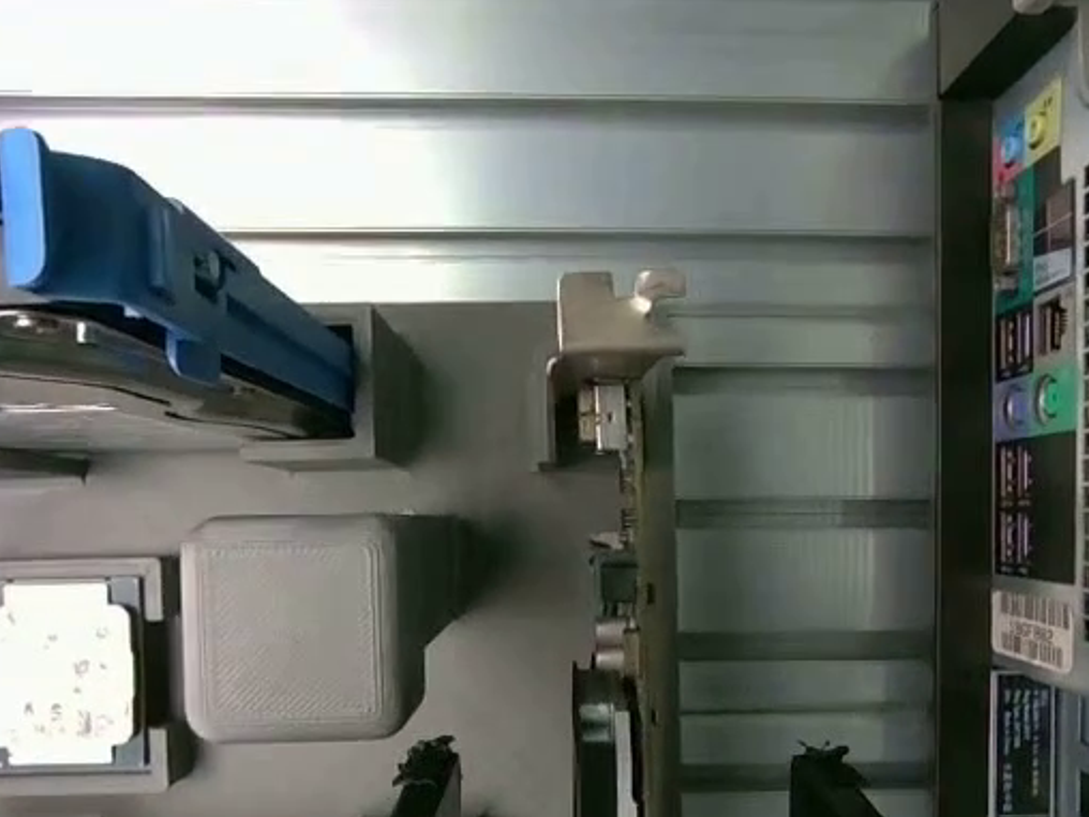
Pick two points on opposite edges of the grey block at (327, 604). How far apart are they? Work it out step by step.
True span ≈ 2.9 cm
Opposite edges: (327, 515), (327, 740)
Span in the image = 740 − 515 = 225 px
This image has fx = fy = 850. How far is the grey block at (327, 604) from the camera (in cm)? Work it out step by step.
Distance = focal length × true span / span in the image = 850 × 2.9 / 225 = 11.0 cm
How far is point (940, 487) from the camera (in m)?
0.24
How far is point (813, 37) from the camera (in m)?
0.25
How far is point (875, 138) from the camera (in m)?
0.25
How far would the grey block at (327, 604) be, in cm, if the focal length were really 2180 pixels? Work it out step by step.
Distance = focal length × true span / span in the image = 2180 × 2.9 / 225 = 28.1 cm
